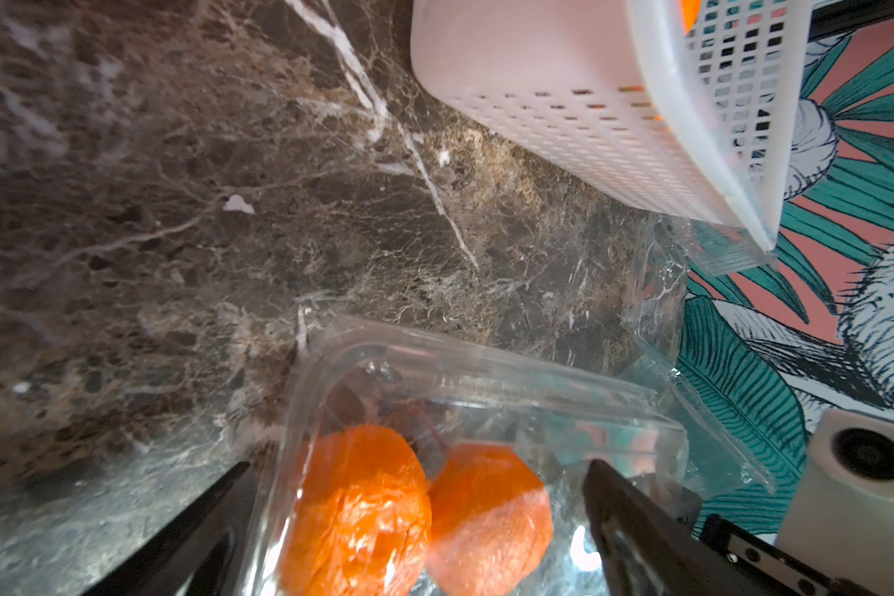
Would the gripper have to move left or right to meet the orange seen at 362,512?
Left
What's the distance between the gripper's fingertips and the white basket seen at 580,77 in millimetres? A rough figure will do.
116 mm
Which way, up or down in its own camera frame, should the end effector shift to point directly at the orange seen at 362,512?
Down
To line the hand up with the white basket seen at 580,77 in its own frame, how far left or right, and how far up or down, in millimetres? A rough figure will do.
Right 46 mm, then up 95 mm
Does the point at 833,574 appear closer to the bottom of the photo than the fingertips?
Yes
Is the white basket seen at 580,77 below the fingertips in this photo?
No
